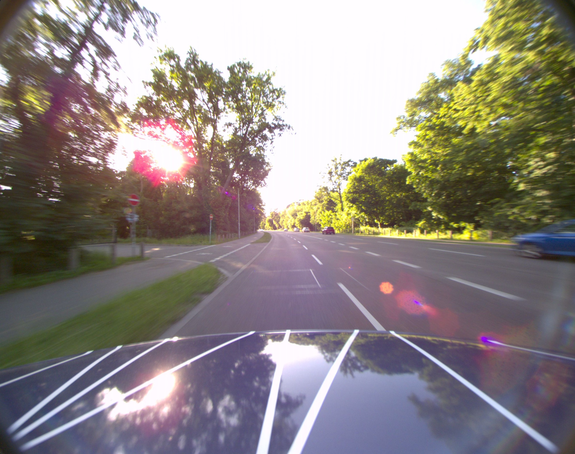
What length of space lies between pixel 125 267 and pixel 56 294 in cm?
374

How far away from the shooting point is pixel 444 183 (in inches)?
797

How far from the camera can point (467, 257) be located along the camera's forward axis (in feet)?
29.5

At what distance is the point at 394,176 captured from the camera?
34731 millimetres

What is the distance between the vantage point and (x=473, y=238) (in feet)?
60.2

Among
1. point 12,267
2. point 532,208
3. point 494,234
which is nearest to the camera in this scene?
point 12,267

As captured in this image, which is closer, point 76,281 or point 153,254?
point 76,281

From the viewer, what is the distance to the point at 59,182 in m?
6.34

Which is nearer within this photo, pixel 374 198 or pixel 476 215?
pixel 476 215

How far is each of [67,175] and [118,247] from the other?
15114mm

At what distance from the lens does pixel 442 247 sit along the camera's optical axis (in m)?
12.4

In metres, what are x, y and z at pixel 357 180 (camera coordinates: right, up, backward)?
(11.06, 7.89, -32.66)

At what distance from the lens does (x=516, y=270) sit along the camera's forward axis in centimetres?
643

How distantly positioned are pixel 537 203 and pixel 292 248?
1593 cm

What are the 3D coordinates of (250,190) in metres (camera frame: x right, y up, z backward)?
(-9.33, 9.33, -48.84)

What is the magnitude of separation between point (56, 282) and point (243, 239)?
78.2 feet

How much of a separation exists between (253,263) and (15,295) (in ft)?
22.9

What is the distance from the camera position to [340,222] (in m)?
55.4

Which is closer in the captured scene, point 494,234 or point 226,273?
point 226,273

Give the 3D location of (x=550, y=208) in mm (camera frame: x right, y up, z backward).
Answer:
(15411, 1250, -11875)

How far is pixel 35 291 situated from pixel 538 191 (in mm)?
25129

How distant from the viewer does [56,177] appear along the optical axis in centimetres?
685

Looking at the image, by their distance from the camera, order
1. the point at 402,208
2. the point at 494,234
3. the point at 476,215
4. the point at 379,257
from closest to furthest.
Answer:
1. the point at 379,257
2. the point at 494,234
3. the point at 476,215
4. the point at 402,208
